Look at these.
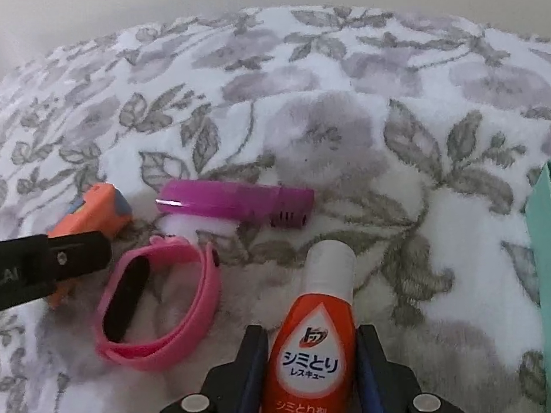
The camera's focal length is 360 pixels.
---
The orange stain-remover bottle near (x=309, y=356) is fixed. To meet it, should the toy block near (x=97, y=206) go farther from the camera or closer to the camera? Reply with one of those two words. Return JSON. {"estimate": "closer"}
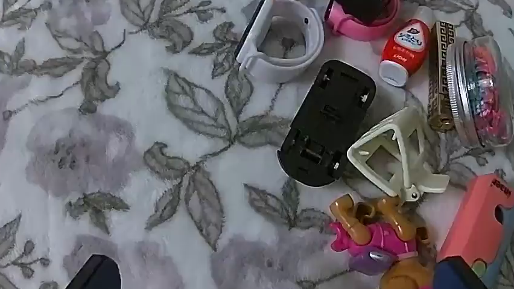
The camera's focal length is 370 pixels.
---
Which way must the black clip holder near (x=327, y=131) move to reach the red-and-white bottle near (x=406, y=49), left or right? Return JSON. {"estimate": "right"}
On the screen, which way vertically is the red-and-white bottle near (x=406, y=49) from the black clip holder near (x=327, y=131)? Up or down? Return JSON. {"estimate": "up"}
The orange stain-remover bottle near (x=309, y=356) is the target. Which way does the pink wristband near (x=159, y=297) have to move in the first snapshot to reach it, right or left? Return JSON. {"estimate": "right"}
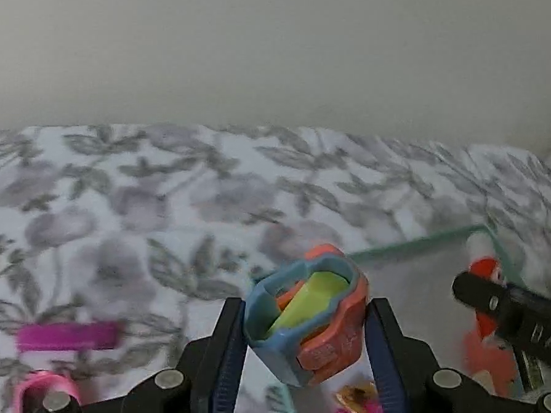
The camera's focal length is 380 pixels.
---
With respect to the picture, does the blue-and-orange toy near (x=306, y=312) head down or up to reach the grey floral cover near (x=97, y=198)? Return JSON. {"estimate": "up"}
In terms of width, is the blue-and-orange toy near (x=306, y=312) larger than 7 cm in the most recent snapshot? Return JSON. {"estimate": false}
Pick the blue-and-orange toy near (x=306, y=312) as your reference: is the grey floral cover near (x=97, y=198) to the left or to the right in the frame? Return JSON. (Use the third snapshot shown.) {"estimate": "left"}
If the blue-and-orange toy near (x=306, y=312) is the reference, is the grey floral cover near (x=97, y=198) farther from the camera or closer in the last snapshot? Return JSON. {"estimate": "farther"}
